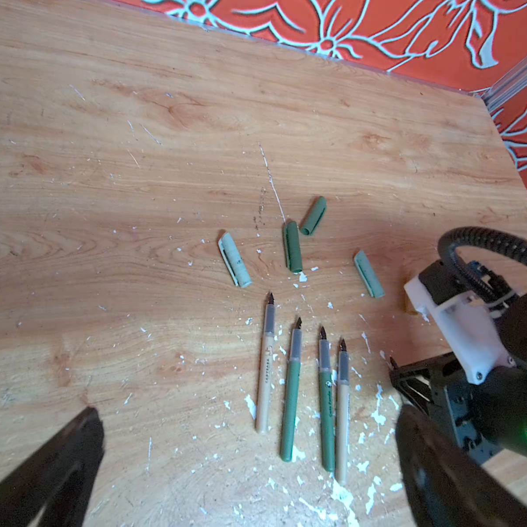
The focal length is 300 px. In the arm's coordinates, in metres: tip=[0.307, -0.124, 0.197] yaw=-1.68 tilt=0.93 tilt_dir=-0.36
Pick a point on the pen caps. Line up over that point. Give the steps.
Pen caps: pixel (293, 246)
Going straight down, the gripper lands at: (172, 406)
Gap right in the picture ~ 0.122 m
Gap up in the picture ~ 0.155 m
Picture right, in the arm's axes = (cos(yaw), sin(yaw)) = (cos(-1.68), sin(-1.68)) = (-0.109, -0.994)
Picture up, in the arm's axes = (-sin(yaw), cos(yaw)) = (0.994, -0.109)
Move = gap right * picture right + gap up * picture up = 0.122 * (-0.109, -0.994) + 0.155 * (0.994, -0.109) = (0.141, -0.138) m
Target = tip + move = (0.307, -0.124) + (0.141, -0.138) = (0.448, -0.262) m
Length of the move = sqrt(0.141**2 + (-0.138)**2) = 0.197 m
Lined up already (within 0.02 m)? 0.197 >= 0.02, so no
